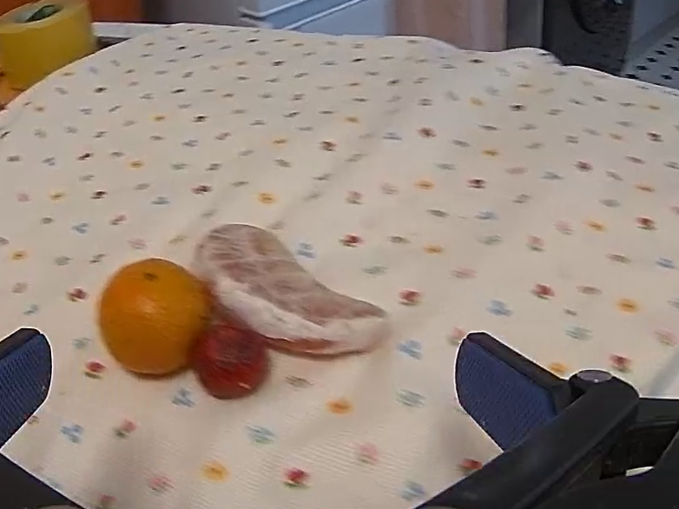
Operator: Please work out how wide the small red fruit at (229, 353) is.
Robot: 2.6 cm
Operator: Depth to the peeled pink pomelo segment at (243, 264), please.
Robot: 24.6 cm
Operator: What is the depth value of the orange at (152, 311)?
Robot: 21.5 cm
